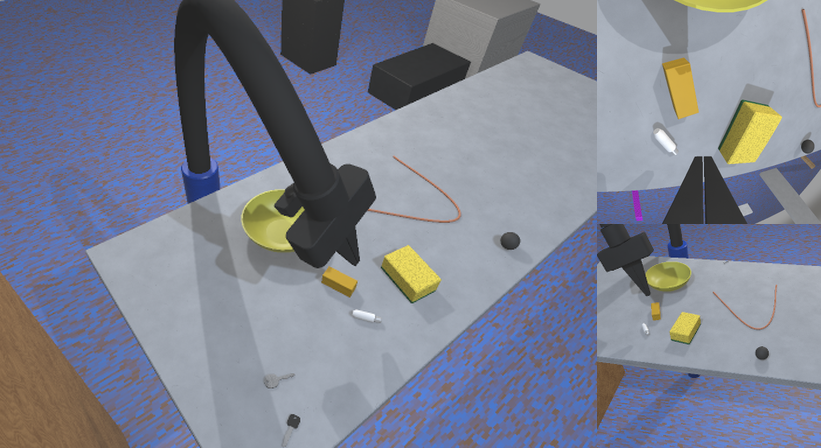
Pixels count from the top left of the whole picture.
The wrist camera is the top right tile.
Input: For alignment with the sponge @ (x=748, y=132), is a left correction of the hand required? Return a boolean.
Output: False
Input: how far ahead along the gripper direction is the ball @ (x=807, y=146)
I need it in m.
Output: Roughly 0.223 metres.
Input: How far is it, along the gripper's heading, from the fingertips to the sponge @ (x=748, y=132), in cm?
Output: Still 10.0 centimetres.
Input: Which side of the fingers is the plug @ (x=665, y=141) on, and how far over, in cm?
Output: Roughly 5.2 centimetres left.
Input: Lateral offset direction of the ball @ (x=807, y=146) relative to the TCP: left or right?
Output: From what I can see, right.
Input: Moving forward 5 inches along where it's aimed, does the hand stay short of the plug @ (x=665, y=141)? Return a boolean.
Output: False
